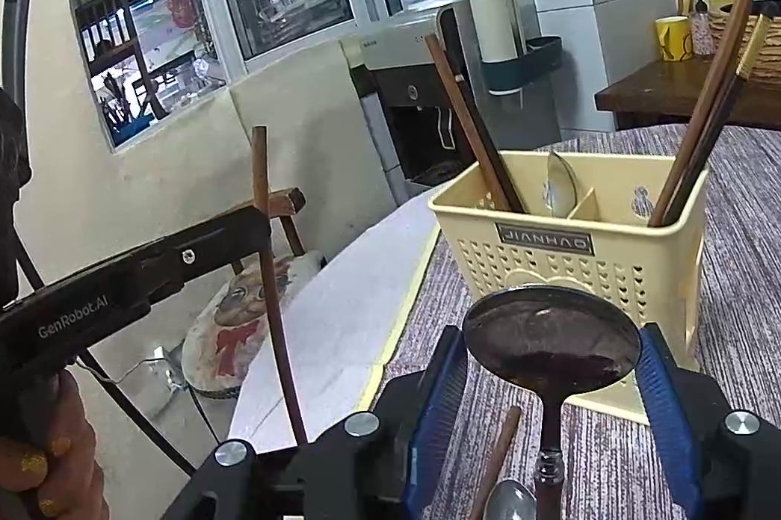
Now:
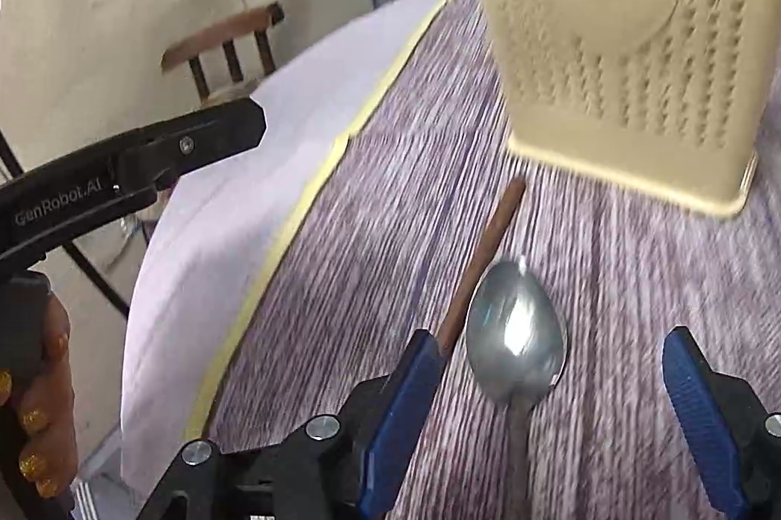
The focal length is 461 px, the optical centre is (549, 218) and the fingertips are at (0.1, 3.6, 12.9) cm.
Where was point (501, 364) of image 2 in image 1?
out of view
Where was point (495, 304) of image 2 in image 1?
[500, 516]
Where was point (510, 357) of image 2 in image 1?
out of view
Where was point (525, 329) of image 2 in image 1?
out of view
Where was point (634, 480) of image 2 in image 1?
out of view
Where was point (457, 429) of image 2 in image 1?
out of view
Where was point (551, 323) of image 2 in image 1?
out of view
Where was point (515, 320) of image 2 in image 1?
out of view
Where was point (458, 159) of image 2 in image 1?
[470, 388]
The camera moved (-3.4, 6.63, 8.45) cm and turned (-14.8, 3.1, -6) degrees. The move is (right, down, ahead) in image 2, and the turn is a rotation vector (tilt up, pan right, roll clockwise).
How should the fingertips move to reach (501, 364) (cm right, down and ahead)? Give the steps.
Same point in image 1: out of view, so can't triangulate
Depth ≈ 14.9 cm
Right of the camera ≈ -1.6 cm
Down from the camera ≈ 4.9 cm
From the fingertips = (right, down, depth) - fingertips = (-1.6, 4.9, 14.9) - (0.1, 3.6, 12.9) = (-1.7, 1.3, 2.0) cm
Would closing now pinch that exact spot? no
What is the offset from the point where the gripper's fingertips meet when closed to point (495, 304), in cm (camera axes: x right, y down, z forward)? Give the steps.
Same point in image 1: (500, 516)
Lens distortion: too large to triangulate
Depth ≈ 15.7 cm
Right of the camera = (x - centre x) × depth / focal length = (495 - 549) × 15.7 / 461 = -1.8 cm
Down from the camera = (y - centre y) × depth / focal length = (304 - 218) × 15.7 / 461 = 2.9 cm
From the fingertips = (right, down, depth) - fingertips = (-1.8, 2.9, 15.7) - (0.1, 3.6, 12.9) = (-1.9, -0.7, 2.8) cm
Would closing now pinch that exact spot? no
